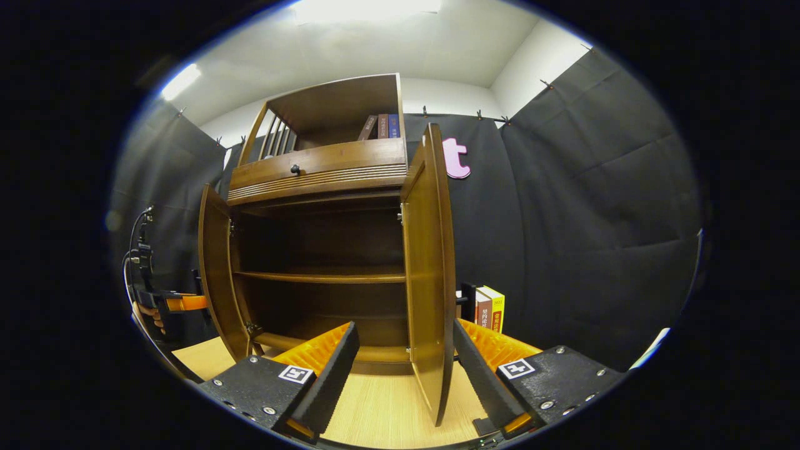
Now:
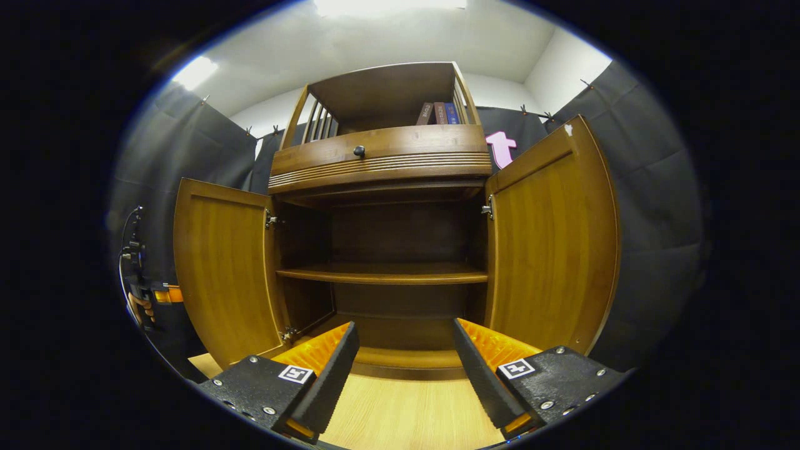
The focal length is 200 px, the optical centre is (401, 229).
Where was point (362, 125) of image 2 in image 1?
[318, 137]
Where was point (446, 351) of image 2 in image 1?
[392, 347]
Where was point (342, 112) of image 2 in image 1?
[299, 124]
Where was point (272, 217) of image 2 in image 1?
[232, 226]
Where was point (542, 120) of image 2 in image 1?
[498, 124]
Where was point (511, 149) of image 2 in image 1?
[461, 154]
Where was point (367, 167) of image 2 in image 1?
[301, 183]
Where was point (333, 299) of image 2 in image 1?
[292, 300]
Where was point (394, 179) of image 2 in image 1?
[320, 192]
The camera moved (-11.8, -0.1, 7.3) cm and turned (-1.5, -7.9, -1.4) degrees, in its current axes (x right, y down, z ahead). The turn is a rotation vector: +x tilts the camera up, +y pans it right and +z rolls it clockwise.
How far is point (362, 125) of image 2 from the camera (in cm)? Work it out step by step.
In image 1: (318, 137)
Lens distortion: too large to triangulate
Estimated depth ≈ 90.0 cm
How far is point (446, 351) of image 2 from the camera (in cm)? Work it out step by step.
In image 1: (392, 347)
Lens distortion: too large to triangulate
Estimated depth ≈ 52.2 cm
